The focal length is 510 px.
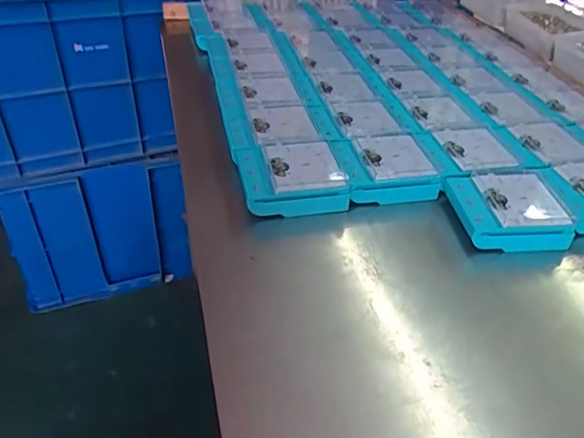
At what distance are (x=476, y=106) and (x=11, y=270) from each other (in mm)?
1347

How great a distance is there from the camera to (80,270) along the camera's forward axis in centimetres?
142.0

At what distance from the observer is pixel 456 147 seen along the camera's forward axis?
0.630 metres

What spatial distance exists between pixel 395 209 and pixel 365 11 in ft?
2.280

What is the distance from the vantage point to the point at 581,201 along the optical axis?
0.556 meters

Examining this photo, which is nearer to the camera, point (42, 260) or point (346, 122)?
point (346, 122)

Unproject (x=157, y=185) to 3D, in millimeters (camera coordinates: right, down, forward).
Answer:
(-342, -87, 1339)

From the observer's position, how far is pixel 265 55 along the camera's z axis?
0.849m

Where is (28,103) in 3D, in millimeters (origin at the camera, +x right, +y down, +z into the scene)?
(-539, -237, 1089)

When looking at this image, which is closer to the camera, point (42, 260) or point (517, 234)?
point (517, 234)

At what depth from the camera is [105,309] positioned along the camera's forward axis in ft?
4.822

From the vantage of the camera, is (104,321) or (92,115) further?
(104,321)

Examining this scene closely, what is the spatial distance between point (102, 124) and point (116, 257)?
1.339 feet

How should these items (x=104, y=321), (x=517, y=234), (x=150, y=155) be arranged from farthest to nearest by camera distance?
(x=104, y=321) → (x=150, y=155) → (x=517, y=234)

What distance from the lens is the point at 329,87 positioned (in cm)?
76.7

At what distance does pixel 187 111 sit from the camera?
1.214m

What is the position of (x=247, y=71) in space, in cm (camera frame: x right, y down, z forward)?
(-6.7, -22.5, 78.3)

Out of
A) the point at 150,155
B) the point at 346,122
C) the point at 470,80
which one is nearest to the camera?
the point at 346,122

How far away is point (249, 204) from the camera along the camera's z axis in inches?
21.68

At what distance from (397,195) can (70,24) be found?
80.0cm

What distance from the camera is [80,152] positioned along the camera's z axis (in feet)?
4.078

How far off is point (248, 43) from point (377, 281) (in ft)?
1.794

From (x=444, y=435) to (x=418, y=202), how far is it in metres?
0.298
